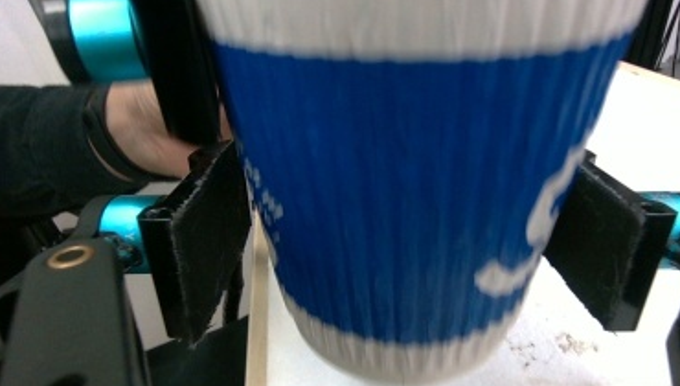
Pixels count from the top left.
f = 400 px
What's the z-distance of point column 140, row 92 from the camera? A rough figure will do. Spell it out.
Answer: Nineteen centimetres.
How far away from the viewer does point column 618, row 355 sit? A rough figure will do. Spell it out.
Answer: Twenty-one centimetres.
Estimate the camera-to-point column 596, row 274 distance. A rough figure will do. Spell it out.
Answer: Eight centimetres.
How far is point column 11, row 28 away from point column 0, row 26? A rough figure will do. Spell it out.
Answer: Four centimetres.
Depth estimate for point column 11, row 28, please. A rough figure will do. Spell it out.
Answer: One hundred seventy-three centimetres.
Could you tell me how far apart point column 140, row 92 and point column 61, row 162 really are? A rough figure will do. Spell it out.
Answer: Eleven centimetres.
